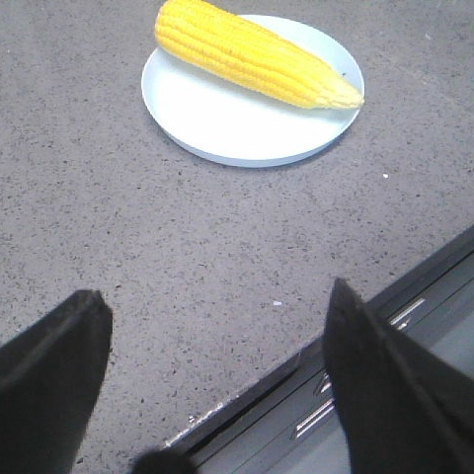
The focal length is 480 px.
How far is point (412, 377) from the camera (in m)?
0.08
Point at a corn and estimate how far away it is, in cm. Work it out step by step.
Position in the image: (211, 39)
Edge pixels: (247, 87), (271, 32)
Size in the image = sqrt((271 - 247)^2 + (87 - 32)^2) = 60 px
Real size ≈ 4.6 cm
Depth = focal length * real size / size in the image = 480 * 4.6 / 60 = 36.8 cm
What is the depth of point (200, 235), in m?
0.34
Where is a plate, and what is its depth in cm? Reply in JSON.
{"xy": [224, 122], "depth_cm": 39.5}
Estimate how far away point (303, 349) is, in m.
0.29
